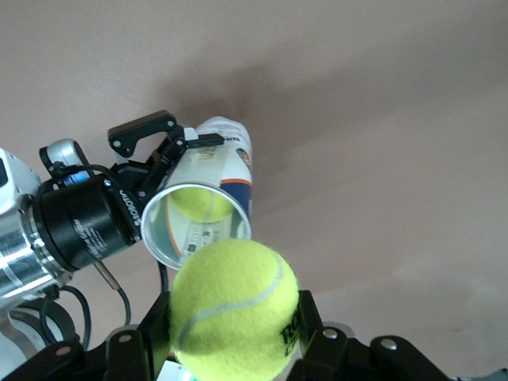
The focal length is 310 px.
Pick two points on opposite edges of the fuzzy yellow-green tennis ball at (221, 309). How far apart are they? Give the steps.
Actual size ≈ 5.5 cm
Endpoints: (171, 309), (297, 309)
Size in the image = 297 - 171 = 126 px
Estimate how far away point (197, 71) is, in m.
0.385
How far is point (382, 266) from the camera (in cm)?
51.4
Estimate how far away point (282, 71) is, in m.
0.372
